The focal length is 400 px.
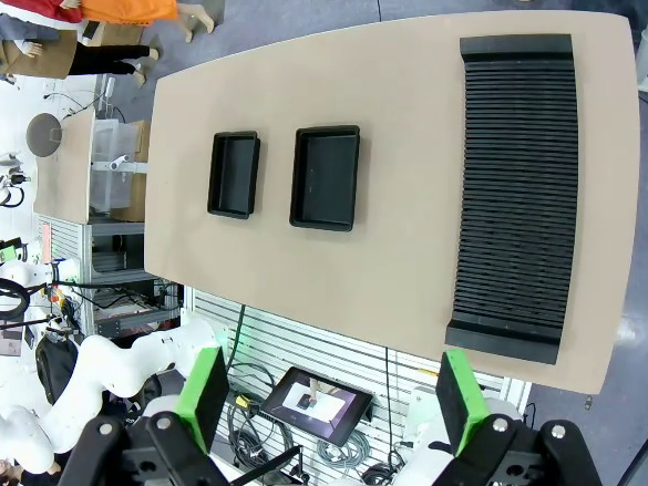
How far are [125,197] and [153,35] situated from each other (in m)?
1.444

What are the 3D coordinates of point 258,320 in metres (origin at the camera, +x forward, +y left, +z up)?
(1.068, 0.180, -0.213)

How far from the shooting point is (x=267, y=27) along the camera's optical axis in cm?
194.4

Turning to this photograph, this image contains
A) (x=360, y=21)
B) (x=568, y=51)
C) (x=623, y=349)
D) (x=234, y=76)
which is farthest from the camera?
(x=360, y=21)

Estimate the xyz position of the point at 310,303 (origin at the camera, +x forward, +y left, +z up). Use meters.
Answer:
(0.789, 0.027, -0.122)

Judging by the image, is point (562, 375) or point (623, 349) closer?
point (562, 375)

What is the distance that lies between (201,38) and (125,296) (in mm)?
1805

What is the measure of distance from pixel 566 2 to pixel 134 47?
274.1cm

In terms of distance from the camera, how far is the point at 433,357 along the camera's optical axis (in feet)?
2.119

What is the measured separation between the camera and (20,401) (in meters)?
2.391

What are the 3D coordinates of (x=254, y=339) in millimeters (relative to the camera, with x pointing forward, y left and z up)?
(1085, 197, -271)

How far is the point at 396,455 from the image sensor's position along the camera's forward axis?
0.825m

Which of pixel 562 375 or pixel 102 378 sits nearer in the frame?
pixel 562 375

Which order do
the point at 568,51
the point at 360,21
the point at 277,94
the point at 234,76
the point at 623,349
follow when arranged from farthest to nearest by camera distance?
the point at 360,21 > the point at 623,349 > the point at 234,76 > the point at 277,94 > the point at 568,51

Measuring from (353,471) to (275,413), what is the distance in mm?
263

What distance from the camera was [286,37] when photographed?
1.869 metres

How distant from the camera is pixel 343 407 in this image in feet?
2.816

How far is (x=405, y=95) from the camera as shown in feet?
2.130

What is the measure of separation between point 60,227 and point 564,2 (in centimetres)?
276.6

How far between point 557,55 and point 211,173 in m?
0.753

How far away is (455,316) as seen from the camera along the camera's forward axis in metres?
0.599

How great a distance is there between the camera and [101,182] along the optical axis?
6.667 feet

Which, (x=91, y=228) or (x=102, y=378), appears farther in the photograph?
(x=91, y=228)
